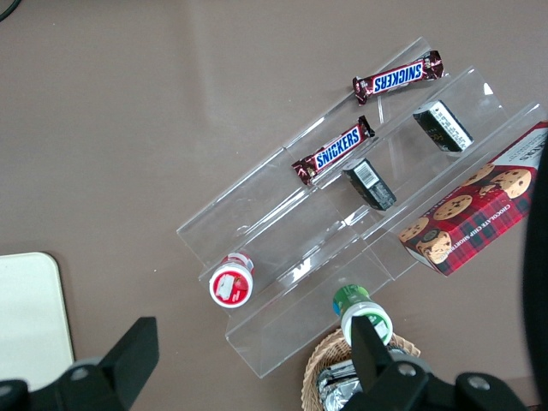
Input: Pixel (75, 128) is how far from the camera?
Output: Approx. 56.5 cm
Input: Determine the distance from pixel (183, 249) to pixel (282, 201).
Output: Approx. 19.0 cm
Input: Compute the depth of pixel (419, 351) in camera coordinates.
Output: Approx. 60.4 cm
